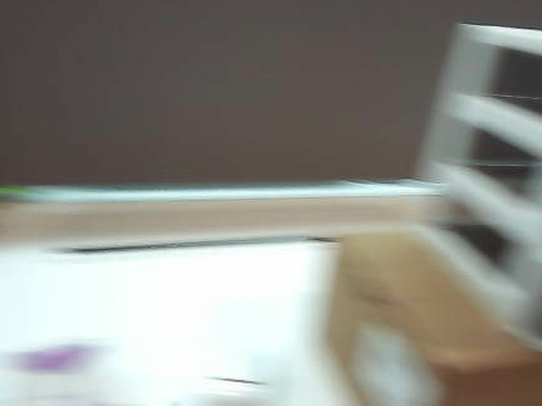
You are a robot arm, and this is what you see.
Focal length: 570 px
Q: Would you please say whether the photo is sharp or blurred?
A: It is blurred.
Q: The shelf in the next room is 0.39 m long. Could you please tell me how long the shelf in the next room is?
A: 0.39 m
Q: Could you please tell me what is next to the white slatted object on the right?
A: A brown cardboard box is next to the white slatted object.
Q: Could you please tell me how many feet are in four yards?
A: 12 feet
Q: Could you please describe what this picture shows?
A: It is a blurry view of a bright white surface with a brown cardboard box, a white slatted object on the right, a purple patch at the lower left and a dark background.
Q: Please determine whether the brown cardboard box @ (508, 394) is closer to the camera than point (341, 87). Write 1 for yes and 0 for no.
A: 1
